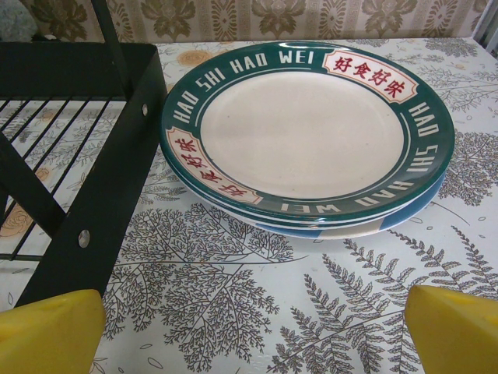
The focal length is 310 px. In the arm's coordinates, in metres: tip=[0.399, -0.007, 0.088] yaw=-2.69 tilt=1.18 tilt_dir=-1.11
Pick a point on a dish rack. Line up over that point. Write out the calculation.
Dish rack: at (123, 65)
Going straight down, the gripper lands at: (257, 362)
Gap right in the picture ≈ -0.073 m
Gap up in the picture ≈ 0.133 m
Picture right, in the arm's axes = (cos(yaw), sin(yaw)) = (cos(-2.69), sin(-2.69)) = (-0.900, -0.436)
Picture up, in the arm's axes = (-sin(yaw), cos(yaw)) = (0.436, -0.900)
Move = gap right · picture right + gap up · picture up = -0.073 · (-0.900, -0.436) + 0.133 · (0.436, -0.900) = (0.124, -0.088) m
New position = tip + move = (0.399, -0.007) + (0.124, -0.088) = (0.523, -0.095) m
Distance to move = √(0.124² + (-0.088)²) = 0.152 m
Already lined up (within 0.02 m)? 0.152 ≥ 0.02, so no
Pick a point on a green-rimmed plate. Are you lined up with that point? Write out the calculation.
Green-rimmed plate: at (301, 132)
Going straight down, the gripper lands at: (257, 362)
Gap right in the picture ≈ 0.038 m
Gap up in the picture ≈ 0.148 m
Picture right, in the arm's axes = (cos(yaw), sin(yaw)) = (cos(-2.69), sin(-2.69)) = (-0.900, -0.436)
Picture up, in the arm's axes = (-sin(yaw), cos(yaw)) = (0.436, -0.900)
Move = gap right · picture right + gap up · picture up = 0.038 · (-0.900, -0.436) + 0.148 · (0.436, -0.900) = (0.030, -0.150) m
New position = tip + move = (0.399, -0.007) + (0.030, -0.150) = (0.429, -0.157) m
Distance to move = √(0.030² + (-0.150)²) = 0.153 m
Lined up (within 0.02 m)? 0.153 ≥ 0.02, so no
